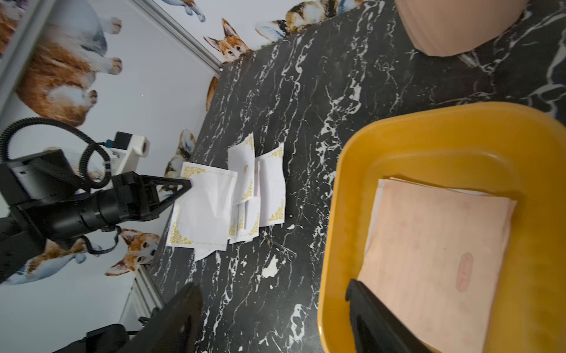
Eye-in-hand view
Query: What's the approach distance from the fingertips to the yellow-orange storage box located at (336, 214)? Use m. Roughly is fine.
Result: 0.12 meters
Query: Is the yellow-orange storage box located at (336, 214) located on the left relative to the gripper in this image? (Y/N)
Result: N
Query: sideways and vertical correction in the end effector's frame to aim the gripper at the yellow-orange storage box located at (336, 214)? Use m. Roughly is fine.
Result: 0.07 meters right / 0.05 meters down
